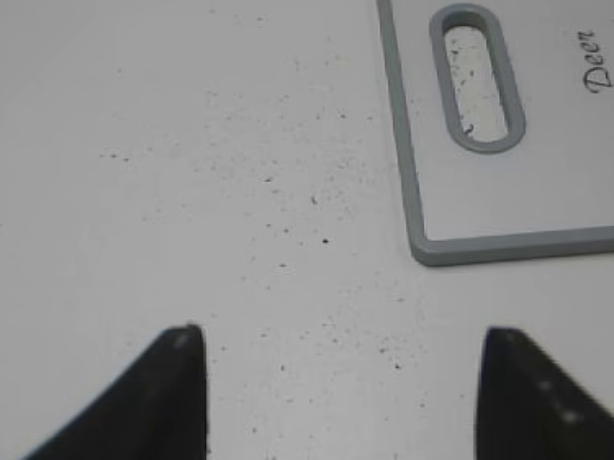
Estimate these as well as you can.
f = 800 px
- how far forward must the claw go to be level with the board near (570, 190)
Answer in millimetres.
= 258
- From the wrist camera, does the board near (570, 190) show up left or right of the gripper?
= right
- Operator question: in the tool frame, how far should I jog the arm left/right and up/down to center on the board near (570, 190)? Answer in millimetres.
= right 112; down 69
